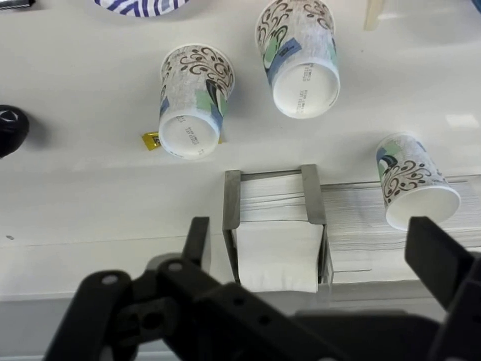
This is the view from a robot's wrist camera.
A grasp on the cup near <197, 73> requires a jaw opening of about 6.9 cm.
